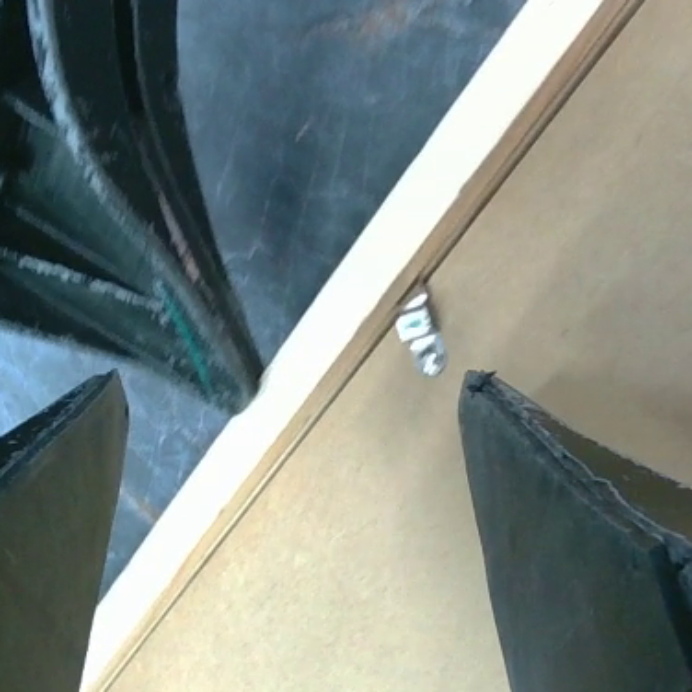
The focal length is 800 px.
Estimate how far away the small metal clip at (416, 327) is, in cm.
17.8
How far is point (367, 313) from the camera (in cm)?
18.2
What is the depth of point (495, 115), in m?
0.16
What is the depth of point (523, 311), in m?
0.17
